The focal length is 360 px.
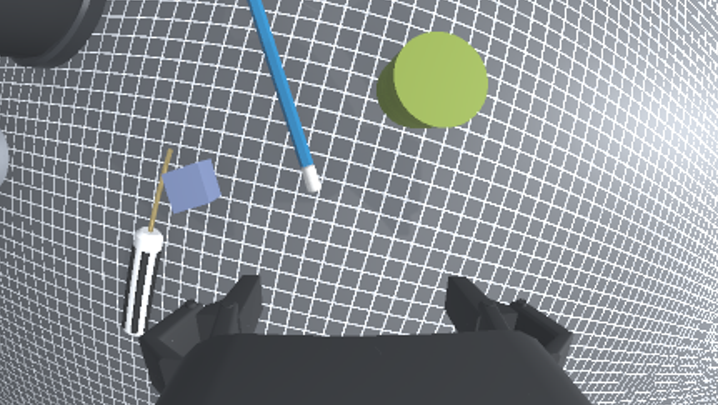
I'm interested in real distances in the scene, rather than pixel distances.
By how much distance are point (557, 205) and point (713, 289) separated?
29.3 cm

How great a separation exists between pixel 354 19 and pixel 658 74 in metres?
0.243

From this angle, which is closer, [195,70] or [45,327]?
[195,70]

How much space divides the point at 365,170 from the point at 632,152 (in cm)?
20.5

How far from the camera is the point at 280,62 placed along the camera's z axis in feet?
0.598

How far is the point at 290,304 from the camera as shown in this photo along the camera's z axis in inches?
8.47

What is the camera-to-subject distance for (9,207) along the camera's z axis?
182mm

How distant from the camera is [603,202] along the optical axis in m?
0.220

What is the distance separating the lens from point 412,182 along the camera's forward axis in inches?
8.12

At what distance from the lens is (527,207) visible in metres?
0.216

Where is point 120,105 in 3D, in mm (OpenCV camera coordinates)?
(-145, -64, 181)

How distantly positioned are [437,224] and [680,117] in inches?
9.67

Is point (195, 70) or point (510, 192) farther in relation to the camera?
point (510, 192)

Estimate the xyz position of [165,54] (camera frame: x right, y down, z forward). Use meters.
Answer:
(-0.112, -0.091, 0.178)

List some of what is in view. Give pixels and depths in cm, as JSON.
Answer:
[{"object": "screwdriver", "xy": [144, 269], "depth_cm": 18.3}, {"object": "cylinder", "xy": [433, 82], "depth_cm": 14.3}, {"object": "block", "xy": [192, 185], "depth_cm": 17.3}, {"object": "pencil", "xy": [279, 80], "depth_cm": 18.2}]

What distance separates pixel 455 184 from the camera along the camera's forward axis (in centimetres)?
20.9

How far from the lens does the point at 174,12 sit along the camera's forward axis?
17.3 cm
